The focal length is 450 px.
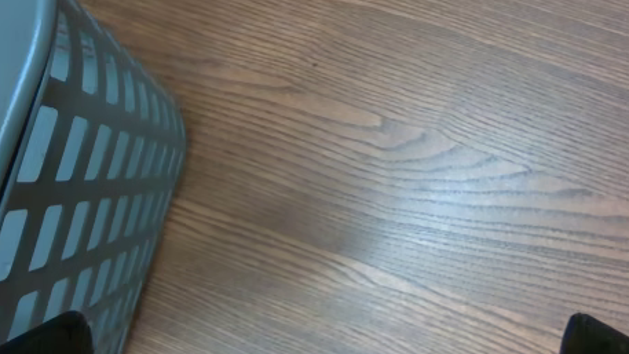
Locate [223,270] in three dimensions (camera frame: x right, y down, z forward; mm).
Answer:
(-79, 81, 388)

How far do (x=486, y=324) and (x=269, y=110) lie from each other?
10.25 inches

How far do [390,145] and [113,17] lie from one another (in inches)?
10.68

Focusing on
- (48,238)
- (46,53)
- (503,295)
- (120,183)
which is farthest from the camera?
(503,295)

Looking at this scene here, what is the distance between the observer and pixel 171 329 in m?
0.389

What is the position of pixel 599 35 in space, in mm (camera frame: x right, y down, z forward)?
(244, -122, 378)

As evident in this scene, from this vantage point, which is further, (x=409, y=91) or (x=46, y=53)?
(x=409, y=91)

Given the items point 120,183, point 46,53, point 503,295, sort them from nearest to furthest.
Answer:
point 46,53
point 120,183
point 503,295

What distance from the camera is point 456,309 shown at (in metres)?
0.376

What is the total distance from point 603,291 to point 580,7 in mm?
243

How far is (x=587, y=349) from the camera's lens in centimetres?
8.2

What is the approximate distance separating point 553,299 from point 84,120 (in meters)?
0.374

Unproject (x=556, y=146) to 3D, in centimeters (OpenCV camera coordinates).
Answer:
(20.6, -2.6, 37.7)

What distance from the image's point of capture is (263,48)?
0.393 metres

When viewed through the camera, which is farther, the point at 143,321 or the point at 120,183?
the point at 143,321

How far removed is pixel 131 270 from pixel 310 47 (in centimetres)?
23.1

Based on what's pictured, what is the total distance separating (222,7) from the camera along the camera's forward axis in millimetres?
396

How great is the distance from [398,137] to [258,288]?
7.00 inches

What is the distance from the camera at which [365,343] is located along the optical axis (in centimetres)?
37.9

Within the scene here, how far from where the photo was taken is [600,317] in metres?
0.370

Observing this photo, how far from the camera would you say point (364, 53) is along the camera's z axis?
0.388 metres

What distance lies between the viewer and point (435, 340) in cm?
37.6
